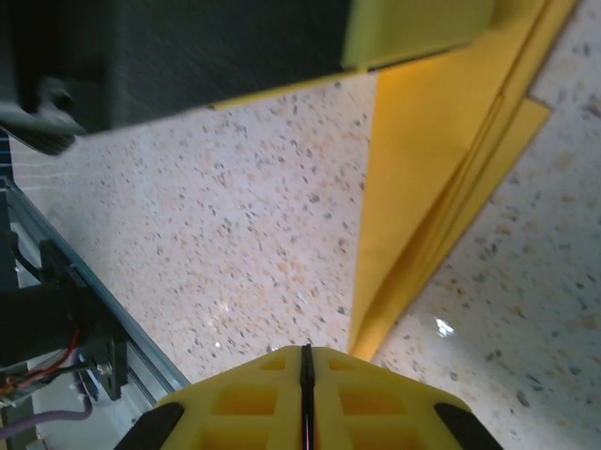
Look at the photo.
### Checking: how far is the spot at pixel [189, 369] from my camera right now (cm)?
21.6 cm.

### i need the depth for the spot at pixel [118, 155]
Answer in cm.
Roughly 23.7 cm.

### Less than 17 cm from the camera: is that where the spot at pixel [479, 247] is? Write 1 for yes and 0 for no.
1

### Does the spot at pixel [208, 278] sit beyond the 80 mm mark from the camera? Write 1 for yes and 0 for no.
1

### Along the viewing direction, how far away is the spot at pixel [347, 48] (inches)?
It's 1.9 in away.

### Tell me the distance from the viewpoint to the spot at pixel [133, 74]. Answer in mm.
I'd estimate 50 mm.

